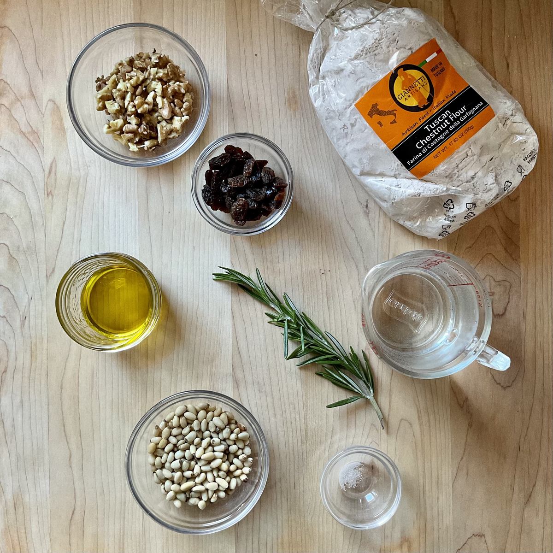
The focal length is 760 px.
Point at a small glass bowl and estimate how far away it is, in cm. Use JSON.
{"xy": [105, 63], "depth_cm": 56.8}
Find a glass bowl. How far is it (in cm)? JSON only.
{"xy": [190, 512], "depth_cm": 55.5}
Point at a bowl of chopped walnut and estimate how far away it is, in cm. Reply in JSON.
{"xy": [138, 95], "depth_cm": 55.2}
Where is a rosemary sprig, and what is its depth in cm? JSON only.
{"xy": [310, 342], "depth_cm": 55.0}
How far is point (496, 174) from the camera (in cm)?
53.3
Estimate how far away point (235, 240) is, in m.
0.56
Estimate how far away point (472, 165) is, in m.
0.53
